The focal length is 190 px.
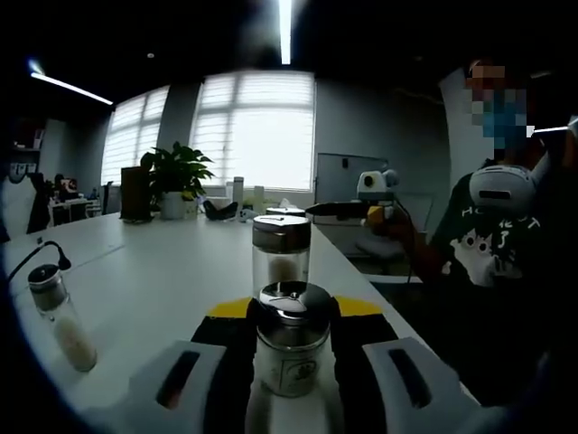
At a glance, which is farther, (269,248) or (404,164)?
(404,164)

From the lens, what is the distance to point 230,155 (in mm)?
2378

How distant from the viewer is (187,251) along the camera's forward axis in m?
0.393

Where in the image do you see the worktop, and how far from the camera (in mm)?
(153,271), 264 mm

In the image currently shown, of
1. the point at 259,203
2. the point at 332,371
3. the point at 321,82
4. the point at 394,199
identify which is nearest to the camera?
the point at 332,371

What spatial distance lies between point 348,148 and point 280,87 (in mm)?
1291

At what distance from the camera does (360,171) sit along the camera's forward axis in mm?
2170

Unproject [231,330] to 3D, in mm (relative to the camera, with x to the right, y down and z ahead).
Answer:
(-30, 54, 74)

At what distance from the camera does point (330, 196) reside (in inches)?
86.34

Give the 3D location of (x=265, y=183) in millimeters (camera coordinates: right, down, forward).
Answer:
(-379, -405, 2435)

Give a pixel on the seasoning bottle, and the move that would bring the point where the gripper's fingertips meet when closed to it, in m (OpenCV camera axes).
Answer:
[292,348], offset (0.001, 0.025, -0.035)

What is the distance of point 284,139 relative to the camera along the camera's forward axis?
2.345 m

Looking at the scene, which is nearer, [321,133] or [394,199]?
[394,199]

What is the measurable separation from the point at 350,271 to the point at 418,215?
2.635 m

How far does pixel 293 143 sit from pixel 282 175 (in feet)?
1.476

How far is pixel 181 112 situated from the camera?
7.320 feet

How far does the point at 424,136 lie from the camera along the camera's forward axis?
86.15 inches

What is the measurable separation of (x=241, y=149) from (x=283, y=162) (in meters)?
0.590

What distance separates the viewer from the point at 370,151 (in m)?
2.285
